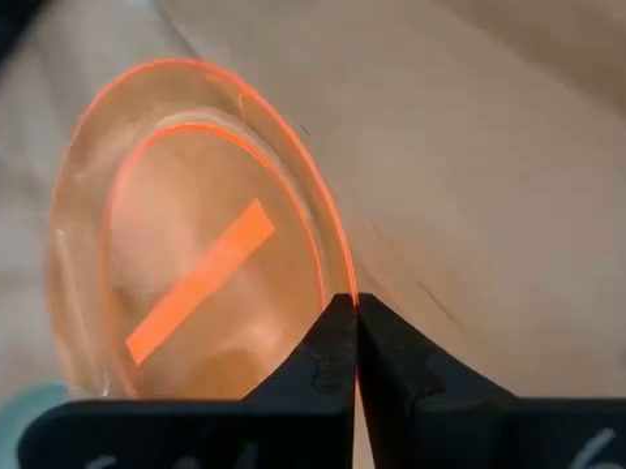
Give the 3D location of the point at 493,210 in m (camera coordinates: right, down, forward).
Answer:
(0.072, -0.010, 0.168)

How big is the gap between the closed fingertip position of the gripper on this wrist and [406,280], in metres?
0.073

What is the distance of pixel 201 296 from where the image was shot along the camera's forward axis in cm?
15.5

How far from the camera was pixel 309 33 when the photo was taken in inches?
9.83

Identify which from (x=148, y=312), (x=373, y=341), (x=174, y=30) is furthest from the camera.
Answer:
(x=174, y=30)

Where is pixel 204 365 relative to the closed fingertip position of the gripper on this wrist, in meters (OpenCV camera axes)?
(-0.050, 0.027, 0.041)

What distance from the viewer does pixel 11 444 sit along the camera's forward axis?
25.5 cm

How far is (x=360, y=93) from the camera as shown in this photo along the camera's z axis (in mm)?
218

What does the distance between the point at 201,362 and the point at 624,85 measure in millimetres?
188

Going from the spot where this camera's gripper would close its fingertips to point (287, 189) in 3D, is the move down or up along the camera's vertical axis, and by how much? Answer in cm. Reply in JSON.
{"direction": "up", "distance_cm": 3.5}

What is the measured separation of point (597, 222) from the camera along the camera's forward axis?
0.489ft

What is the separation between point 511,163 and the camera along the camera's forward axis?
0.558 feet

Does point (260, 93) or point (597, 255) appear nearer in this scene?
point (597, 255)

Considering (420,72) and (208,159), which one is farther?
(420,72)

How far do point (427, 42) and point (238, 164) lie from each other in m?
0.122

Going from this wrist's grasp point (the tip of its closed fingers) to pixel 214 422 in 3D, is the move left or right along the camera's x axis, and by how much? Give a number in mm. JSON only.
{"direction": "left", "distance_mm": 20}

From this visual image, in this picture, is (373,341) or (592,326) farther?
(592,326)

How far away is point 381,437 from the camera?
0.255ft

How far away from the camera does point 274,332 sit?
14.4cm

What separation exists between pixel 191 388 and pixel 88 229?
8.1 cm

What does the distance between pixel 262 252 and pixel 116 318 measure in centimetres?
6.9

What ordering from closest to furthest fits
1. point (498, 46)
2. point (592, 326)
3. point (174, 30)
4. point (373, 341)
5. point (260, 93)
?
point (373, 341) < point (592, 326) < point (498, 46) < point (260, 93) < point (174, 30)

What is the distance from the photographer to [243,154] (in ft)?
0.487

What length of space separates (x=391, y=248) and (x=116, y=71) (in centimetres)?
29.3

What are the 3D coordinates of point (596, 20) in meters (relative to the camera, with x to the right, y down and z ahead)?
(0.115, -0.087, 0.169)

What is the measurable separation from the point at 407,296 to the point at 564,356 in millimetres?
59

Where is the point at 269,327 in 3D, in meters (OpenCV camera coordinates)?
(-0.015, 0.032, 0.145)
